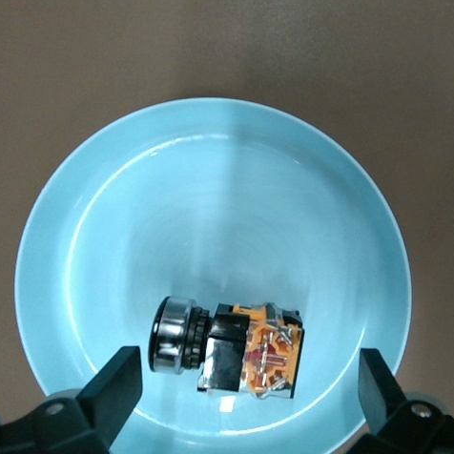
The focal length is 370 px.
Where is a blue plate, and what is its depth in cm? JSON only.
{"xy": [108, 235], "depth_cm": 18.5}
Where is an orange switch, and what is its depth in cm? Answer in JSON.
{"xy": [237, 350], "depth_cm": 15.9}
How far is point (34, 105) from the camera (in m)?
0.189
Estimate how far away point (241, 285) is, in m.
0.189
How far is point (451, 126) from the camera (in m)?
0.186
